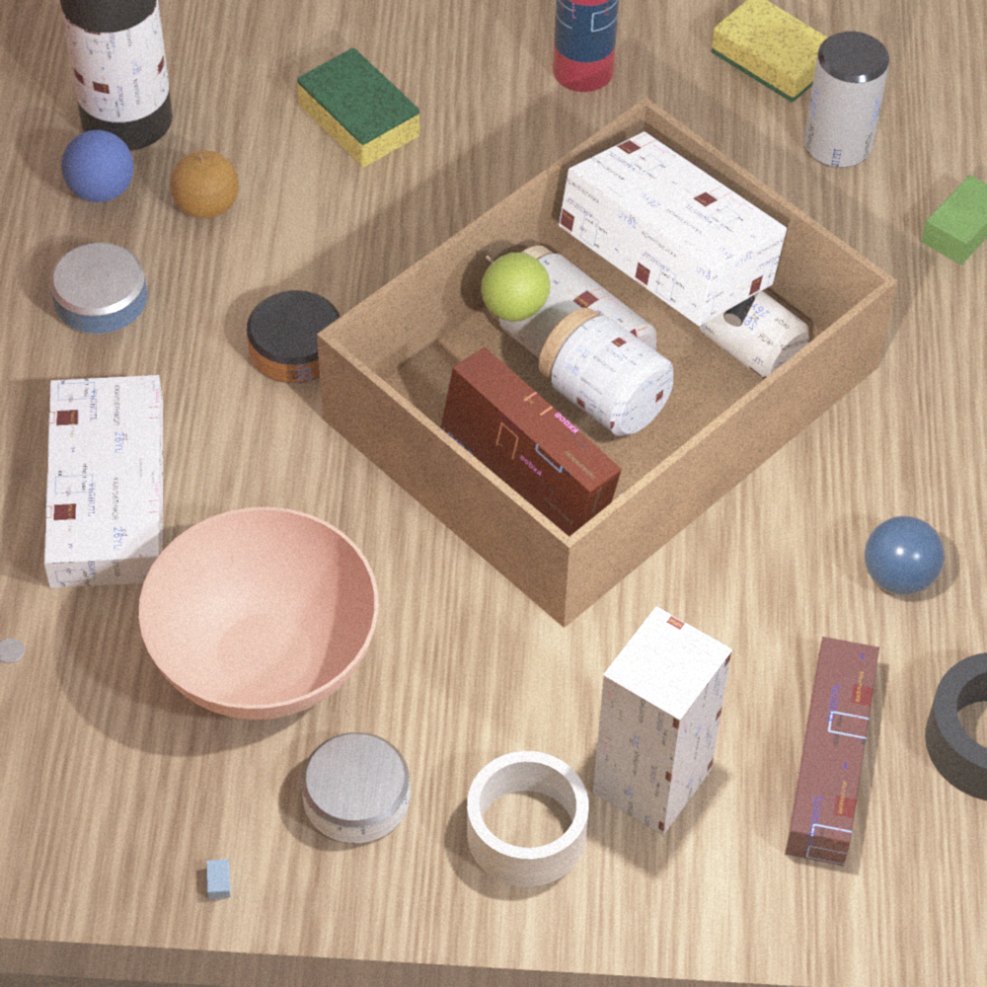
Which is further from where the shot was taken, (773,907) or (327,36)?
(327,36)

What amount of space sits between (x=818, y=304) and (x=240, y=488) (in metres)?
0.543

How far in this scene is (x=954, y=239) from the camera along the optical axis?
7.634ft

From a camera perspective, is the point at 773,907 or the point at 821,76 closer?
the point at 773,907

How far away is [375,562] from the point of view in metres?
2.148

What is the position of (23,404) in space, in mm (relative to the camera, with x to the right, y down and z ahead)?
(-416, -79, 2240)

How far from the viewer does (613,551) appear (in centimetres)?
208.6

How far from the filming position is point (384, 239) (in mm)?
2356

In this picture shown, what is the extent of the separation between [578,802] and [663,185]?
571 millimetres

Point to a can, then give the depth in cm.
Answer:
[846,99], 233.5 cm

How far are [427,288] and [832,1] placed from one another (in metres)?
0.607

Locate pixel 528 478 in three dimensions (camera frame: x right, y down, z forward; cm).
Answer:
(2.9, -1.3, 212.2)

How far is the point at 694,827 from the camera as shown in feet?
6.581

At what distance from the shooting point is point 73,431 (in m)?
2.174

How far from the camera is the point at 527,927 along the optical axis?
195.4 cm

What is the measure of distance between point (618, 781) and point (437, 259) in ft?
1.634

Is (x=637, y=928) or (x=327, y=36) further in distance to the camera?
(x=327, y=36)

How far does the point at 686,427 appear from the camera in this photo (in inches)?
87.80
